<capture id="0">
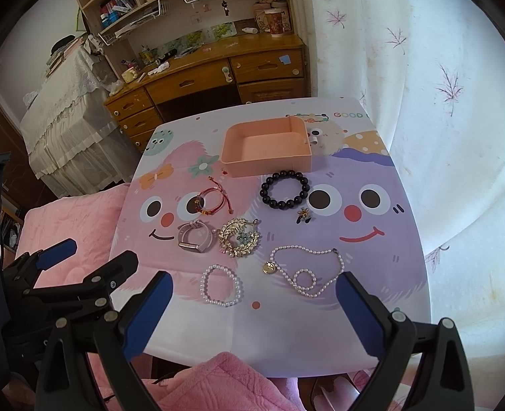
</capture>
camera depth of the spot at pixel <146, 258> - 369mm
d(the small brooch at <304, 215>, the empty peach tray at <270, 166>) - 117mm
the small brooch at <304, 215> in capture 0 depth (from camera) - 338mm
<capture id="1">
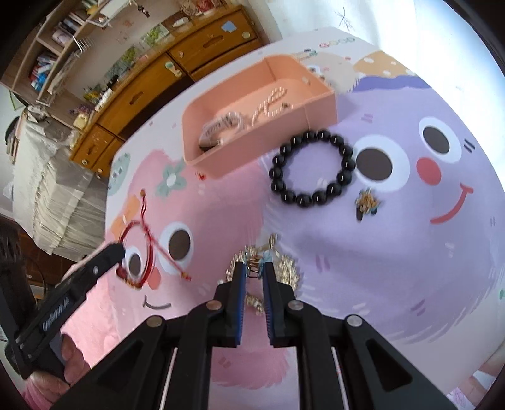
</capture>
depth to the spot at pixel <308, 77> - 179mm
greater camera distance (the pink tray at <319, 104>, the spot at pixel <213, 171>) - the spot at pixel <213, 171>
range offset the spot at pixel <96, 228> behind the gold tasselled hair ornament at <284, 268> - 1027mm
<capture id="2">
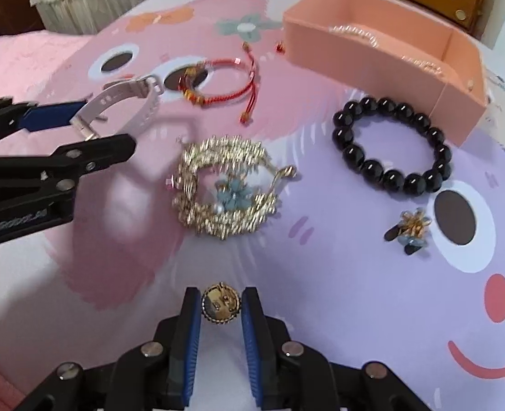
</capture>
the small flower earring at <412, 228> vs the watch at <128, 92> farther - the watch
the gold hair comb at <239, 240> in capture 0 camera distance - 347mm
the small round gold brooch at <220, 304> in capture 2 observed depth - 123mm
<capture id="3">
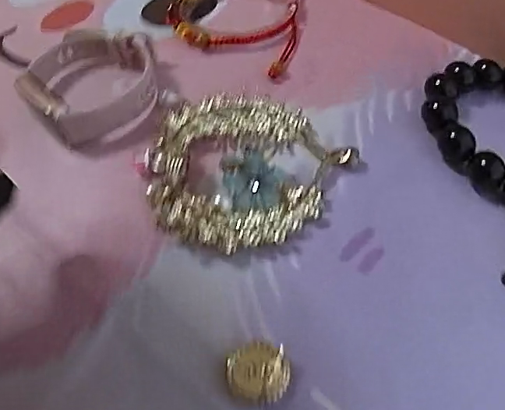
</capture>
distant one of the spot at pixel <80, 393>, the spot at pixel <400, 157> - the spot at pixel <400, 157>
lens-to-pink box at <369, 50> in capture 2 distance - 169mm
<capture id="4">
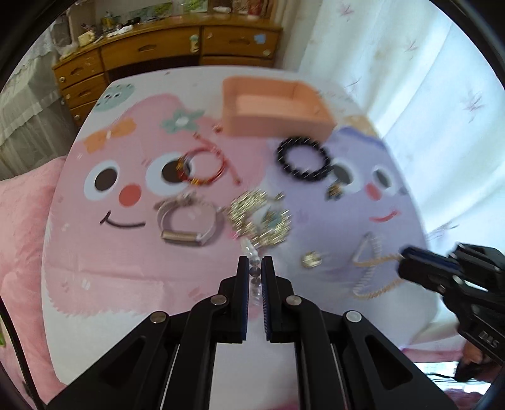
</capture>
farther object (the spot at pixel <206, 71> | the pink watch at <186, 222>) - the spot at pixel <206, 71>
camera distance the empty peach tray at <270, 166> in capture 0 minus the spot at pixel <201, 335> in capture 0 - 113mm
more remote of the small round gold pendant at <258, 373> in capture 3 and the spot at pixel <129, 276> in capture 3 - the spot at pixel <129, 276> in capture 3
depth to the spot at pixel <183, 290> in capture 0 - 322mm
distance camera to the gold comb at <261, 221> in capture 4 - 227mm
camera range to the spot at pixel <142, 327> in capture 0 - 68mm
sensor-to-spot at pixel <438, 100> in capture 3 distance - 180mm
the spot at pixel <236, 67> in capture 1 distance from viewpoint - 302mm
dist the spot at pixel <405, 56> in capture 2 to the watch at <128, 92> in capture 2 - 266mm
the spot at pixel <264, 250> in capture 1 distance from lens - 182mm
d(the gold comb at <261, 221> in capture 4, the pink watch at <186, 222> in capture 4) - 86mm
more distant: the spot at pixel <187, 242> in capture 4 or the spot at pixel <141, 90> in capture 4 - the spot at pixel <141, 90> in capture 4
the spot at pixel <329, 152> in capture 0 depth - 408mm
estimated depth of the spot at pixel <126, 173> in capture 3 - 185mm
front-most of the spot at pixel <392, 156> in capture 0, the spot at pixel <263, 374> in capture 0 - the spot at pixel <263, 374> in capture 0
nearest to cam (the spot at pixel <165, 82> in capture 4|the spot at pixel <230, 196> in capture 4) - the spot at pixel <230, 196> in capture 4
